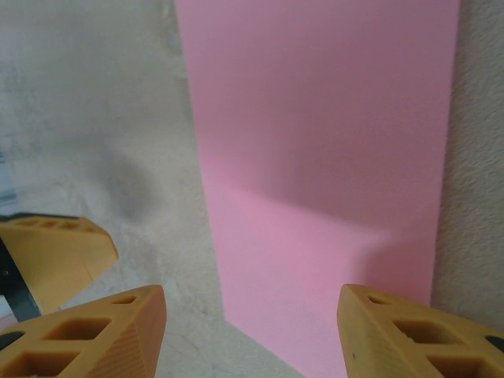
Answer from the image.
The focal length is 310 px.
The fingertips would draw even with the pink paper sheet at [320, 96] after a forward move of 0.031 m.
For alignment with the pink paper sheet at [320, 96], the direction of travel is right.
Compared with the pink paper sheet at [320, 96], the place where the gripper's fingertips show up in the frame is lower.
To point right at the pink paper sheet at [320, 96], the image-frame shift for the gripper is up.
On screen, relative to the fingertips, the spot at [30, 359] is lower.
